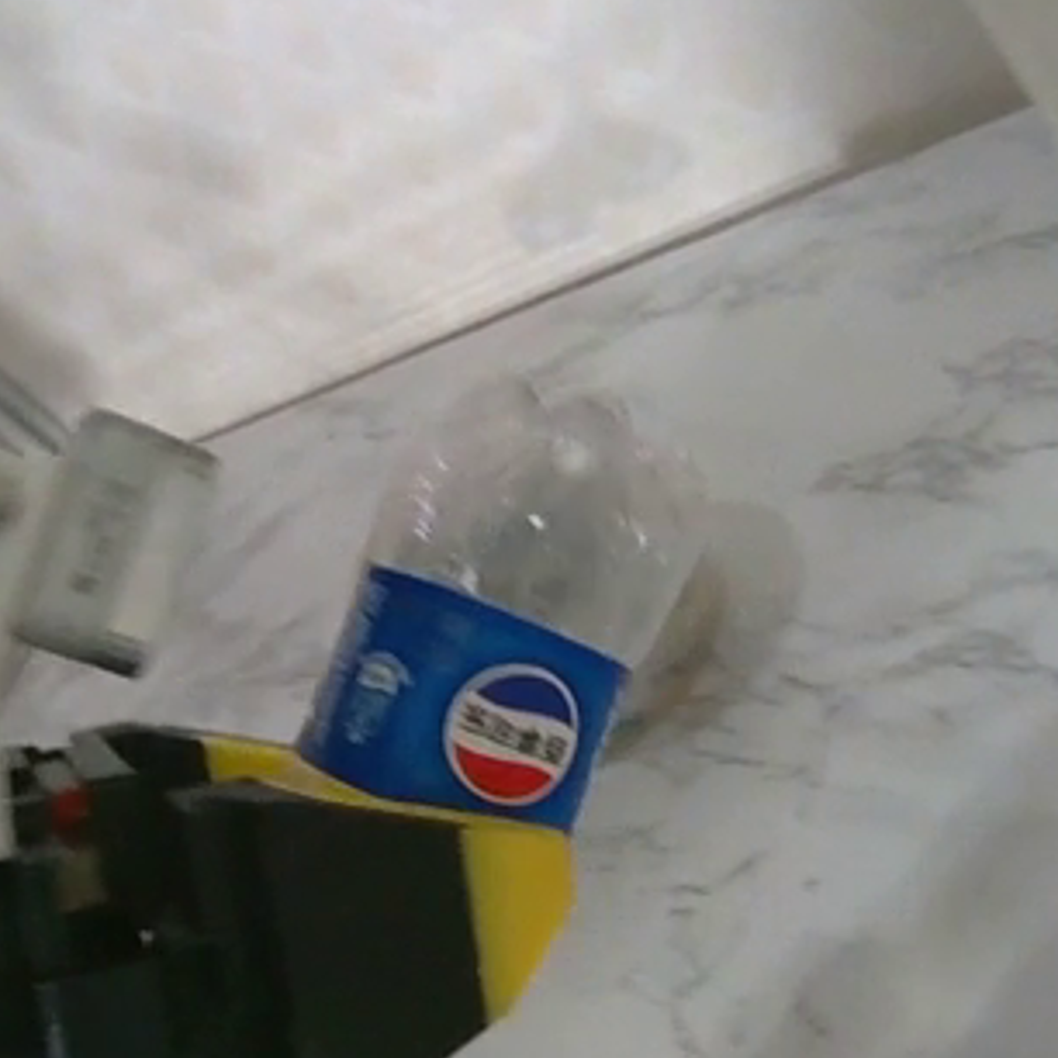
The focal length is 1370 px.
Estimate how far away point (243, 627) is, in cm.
65.8
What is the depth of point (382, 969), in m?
0.22
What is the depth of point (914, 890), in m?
0.33
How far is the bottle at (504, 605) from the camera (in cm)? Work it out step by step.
True size ≈ 5.5 cm
Edges: (370, 542), (630, 665)
Size in pixels = √((630 − 370)² + (665 − 542)²) = 288 px
Depth = focal length × true size / size in pixels = 1370 × 5.5 / 288 = 26.2 cm
